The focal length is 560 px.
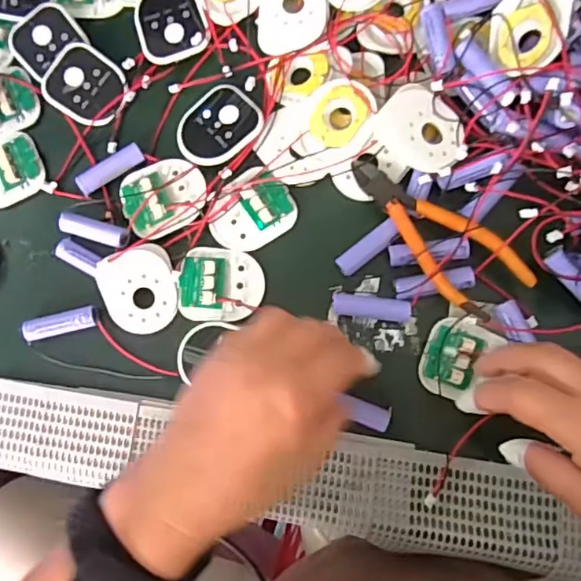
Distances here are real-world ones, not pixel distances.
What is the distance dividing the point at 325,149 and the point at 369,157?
3.0cm

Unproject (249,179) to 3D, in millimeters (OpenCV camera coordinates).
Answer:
(-29, -77, 381)

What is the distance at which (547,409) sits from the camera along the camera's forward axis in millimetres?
287

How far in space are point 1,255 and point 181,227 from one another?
0.136 metres

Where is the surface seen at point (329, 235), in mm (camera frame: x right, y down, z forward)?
(26, -38, 382)

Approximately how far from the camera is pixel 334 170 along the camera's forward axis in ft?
1.227

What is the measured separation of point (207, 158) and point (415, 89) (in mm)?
144

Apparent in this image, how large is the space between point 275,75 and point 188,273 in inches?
5.98

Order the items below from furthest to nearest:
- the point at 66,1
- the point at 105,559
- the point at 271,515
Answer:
the point at 66,1 > the point at 271,515 > the point at 105,559

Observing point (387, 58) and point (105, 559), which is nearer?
point (105, 559)

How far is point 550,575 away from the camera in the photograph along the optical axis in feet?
1.174

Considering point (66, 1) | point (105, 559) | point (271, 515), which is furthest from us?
point (66, 1)

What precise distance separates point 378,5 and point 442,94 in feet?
0.272

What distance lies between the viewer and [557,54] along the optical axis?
13.64 inches

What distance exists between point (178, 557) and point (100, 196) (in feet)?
0.818

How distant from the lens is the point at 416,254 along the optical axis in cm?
35.7

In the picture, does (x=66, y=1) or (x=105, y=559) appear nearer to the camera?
(x=105, y=559)

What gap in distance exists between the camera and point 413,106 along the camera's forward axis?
1.170ft

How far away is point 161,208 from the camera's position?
0.375 metres

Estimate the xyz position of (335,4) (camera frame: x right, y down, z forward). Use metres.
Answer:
(0.031, -0.198, 0.381)

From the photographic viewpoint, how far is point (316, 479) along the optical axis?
361mm

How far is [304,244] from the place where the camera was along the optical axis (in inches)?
15.05

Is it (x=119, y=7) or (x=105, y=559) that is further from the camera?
(x=119, y=7)
